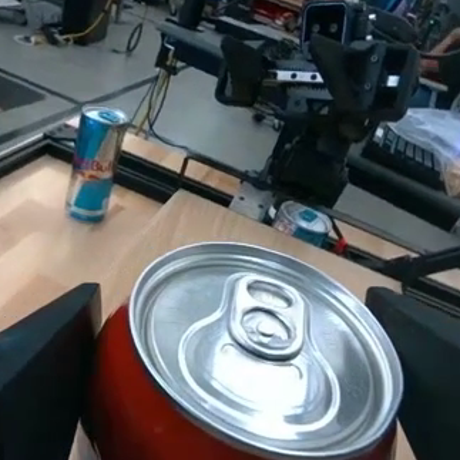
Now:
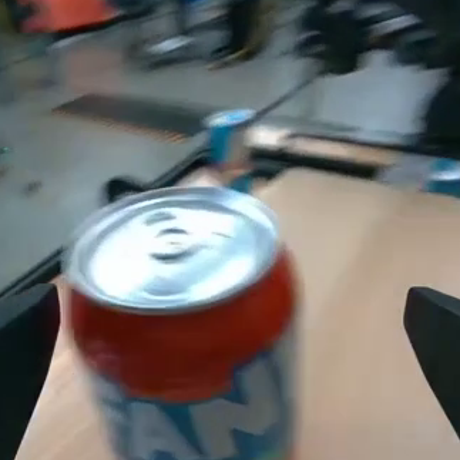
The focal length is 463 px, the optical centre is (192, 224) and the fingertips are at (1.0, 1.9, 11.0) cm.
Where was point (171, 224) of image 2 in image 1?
[276, 305]
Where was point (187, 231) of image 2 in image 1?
[288, 324]
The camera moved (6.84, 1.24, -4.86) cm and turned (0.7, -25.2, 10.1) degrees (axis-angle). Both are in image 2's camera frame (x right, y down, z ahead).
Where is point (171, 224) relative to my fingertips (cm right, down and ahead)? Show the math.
In image 1: (276, 305)
Lens distortion: small
Without the rotation = (276, 305) rotated by (-0.7, 25.2, -10.1) degrees = (540, 289)
Shift in x = 540 - 171 = 369 px
Pixels from centre = 540 - 192 = 348 px
Depth = (focal length × move right - pixels from centre × move ahead) / shift = (463 × 6.84 - 348 × (-4.86)) / 369 = (3166.92 - (-1691.28)) / 369 = 4858.2 / 369 = 13.2 cm
Right of the camera = (x - centre x) × depth / focal length = (171 - 192) × 13.2 / 463 = -0.6 cm
Down from the camera = (y - centre y) × depth / focal length = (224 - 224) × 13.2 / 463 = 0.0 cm
Offset = (right, down, depth) - fingertips = (-0.6, 0.0, 13.2) - (1.0, 1.9, 11.0) = (-1.6, -1.9, 2.2) cm
Between the fingers? no
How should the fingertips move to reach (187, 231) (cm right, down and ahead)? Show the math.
In image 1: (288, 324)
Lens distortion: small
Without the rotation = (288, 324) rotated by (-0.7, 25.2, -10.1) degrees = (562, 310)
Shift in x = 562 - 187 = 375 px
Pixels from centre = 562 - 192 = 370 px
Depth = (focal length × move right - pixels from centre × move ahead) / shift = (463 × 6.84 - 370 × (-4.86)) / 375 = (3166.92 - (-1798.2)) / 375 = 4965.12 / 375 = 13.2 cm
Right of the camera = (x - centre x) × depth / focal length = (187 - 192) × 13.2 / 463 = -0.1 cm
Down from the camera = (y - centre y) × depth / focal length = (231 - 224) × 13.2 / 463 = 0.2 cm
Offset = (right, down, depth) - fingertips = (-0.1, 0.2, 13.2) - (1.0, 1.9, 11.0) = (-1.1, -1.7, 2.2) cm
Between the fingers? no
